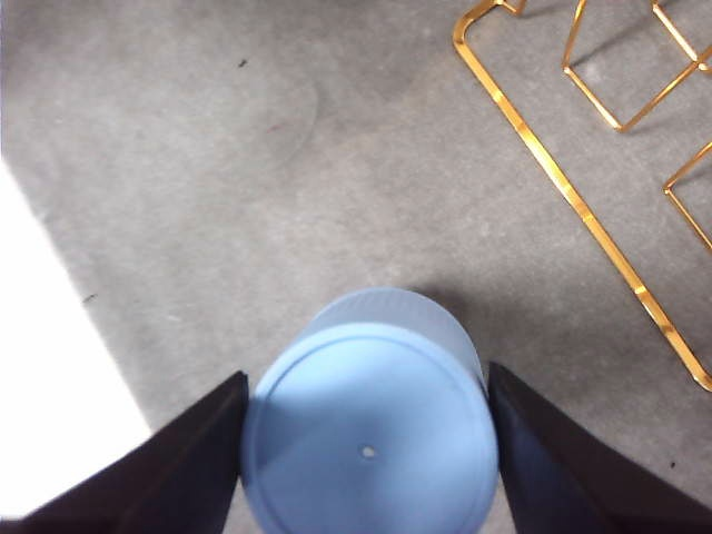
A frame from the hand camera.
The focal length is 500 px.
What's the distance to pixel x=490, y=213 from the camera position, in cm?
about 26.0 centimeters
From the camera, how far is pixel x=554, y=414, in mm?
about 96 millimeters
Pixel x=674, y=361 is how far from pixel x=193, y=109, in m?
about 0.286 meters
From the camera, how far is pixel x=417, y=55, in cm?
about 27.4 centimeters
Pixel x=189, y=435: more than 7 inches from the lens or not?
nope
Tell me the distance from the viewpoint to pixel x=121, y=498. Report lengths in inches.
about 2.8 inches
